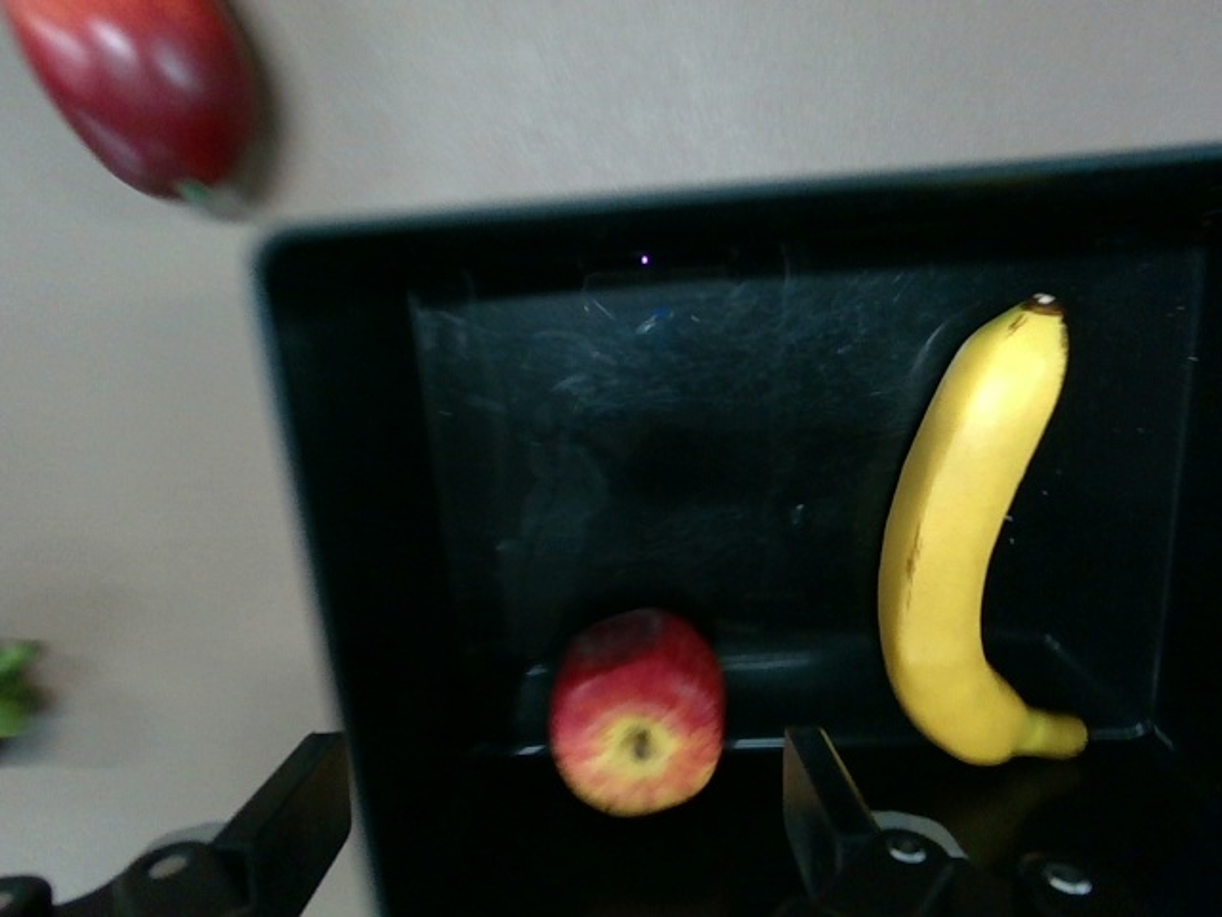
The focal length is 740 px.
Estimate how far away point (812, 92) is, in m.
0.264
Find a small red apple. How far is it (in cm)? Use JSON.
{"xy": [638, 711], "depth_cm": 26.2}
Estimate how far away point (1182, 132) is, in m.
0.260
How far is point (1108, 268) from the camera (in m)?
0.272
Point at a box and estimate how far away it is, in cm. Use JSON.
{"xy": [344, 575], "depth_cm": 23.3}
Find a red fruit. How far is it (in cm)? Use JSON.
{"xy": [142, 86], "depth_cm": 22.9}
